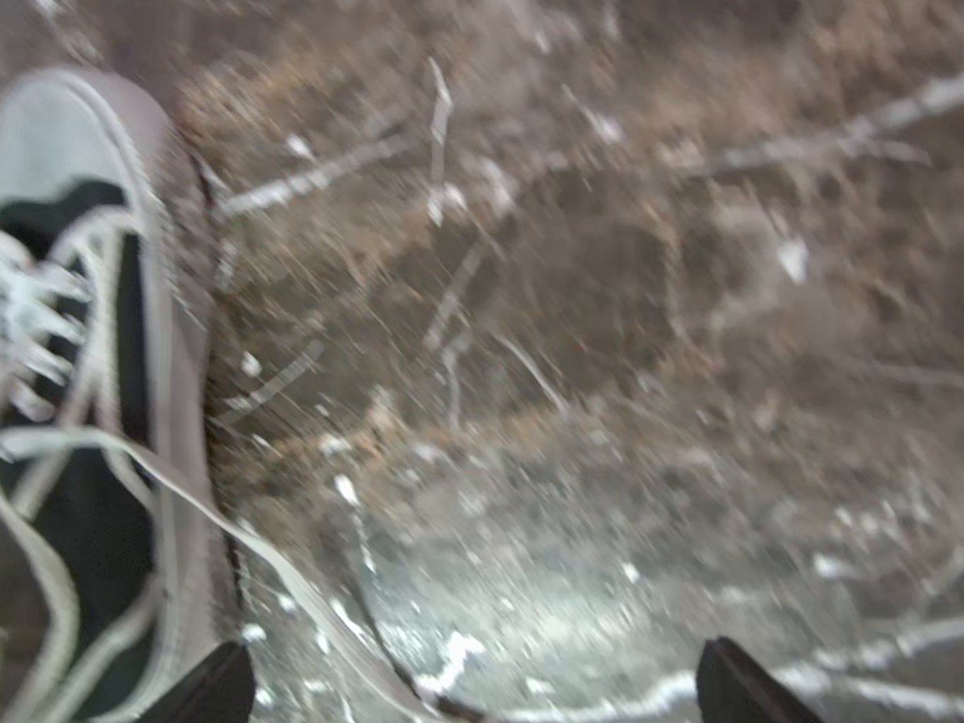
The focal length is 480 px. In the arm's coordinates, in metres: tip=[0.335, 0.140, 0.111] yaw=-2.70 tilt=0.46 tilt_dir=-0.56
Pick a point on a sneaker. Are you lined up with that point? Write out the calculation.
Sneaker: pixel (80, 564)
Where the gripper would land: (534, 509)
Gap right in the image ≈ -0.144 m
Gap up in the image ≈ -0.008 m
Image right, in the arm's axes = (cos(yaw), sin(yaw)) = (cos(-2.70), sin(-2.70)) = (-0.904, -0.427)
Image up, in the arm's axes = (-sin(yaw), cos(yaw)) = (0.427, -0.904)
Move = gap right × image right + gap up × image up = -0.144 × (-0.904, -0.427) + (-0.008) × (0.427, -0.904) = (0.127, 0.069) m
Target = tip + move = (0.335, 0.140) + (0.127, 0.069) = (0.462, 0.209) m
Distance to move = √(0.127² + 0.069²) = 0.145 m
Lined up (within 0.02 m)? 0.145 ≥ 0.02, so no
